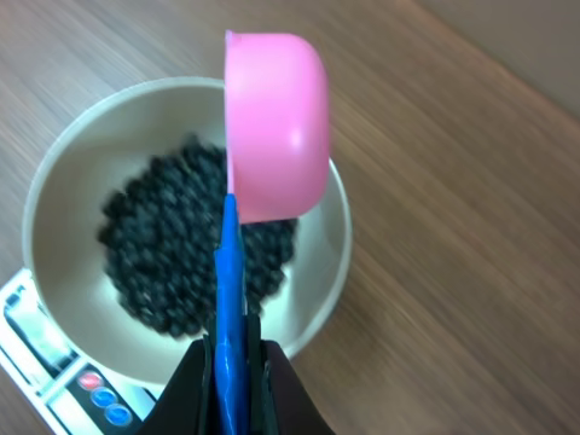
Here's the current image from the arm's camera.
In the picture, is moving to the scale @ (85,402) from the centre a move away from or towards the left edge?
Towards
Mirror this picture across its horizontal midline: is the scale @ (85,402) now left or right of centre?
Left
